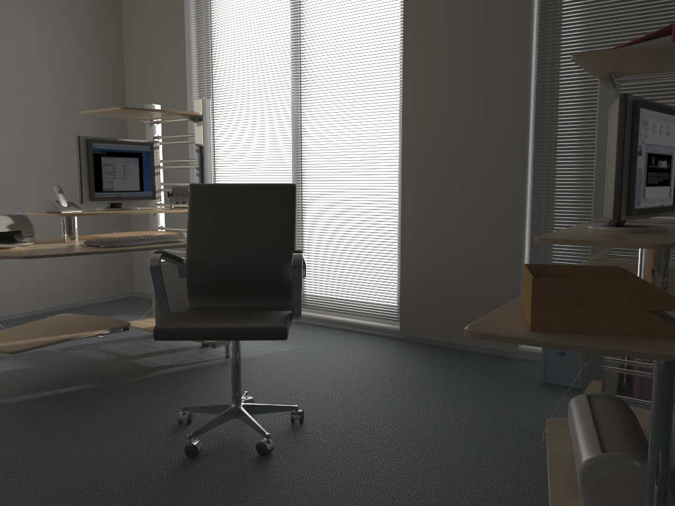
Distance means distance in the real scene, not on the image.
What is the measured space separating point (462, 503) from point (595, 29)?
2.58m

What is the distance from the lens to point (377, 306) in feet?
13.5

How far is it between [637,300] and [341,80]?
3.24m

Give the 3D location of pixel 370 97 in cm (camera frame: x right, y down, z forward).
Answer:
(23, -106, 400)

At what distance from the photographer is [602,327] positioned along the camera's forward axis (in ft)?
4.03

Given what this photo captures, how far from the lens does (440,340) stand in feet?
12.4

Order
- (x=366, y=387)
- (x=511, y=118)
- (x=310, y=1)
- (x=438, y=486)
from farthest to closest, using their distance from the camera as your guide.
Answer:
1. (x=310, y=1)
2. (x=511, y=118)
3. (x=366, y=387)
4. (x=438, y=486)

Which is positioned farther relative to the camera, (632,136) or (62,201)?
(62,201)

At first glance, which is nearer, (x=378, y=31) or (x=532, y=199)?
(x=532, y=199)

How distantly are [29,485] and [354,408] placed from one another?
4.41 ft

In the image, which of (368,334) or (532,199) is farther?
(368,334)

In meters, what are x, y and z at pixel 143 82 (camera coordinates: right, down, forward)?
(-1.70, -1.50, 5.13)

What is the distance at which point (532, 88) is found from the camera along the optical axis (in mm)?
3398

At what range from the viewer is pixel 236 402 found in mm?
2445

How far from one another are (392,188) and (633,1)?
67.7 inches

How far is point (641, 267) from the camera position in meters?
1.61

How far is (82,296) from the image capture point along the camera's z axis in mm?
5055

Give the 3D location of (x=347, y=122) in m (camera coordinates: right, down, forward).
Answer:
(0.07, -0.95, 4.23)

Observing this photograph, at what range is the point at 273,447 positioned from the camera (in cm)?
229

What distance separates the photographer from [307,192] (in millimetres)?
4334

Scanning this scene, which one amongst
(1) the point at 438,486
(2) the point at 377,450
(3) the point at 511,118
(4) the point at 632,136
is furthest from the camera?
(3) the point at 511,118

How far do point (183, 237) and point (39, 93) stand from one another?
2307mm

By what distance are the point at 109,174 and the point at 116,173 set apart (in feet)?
0.14
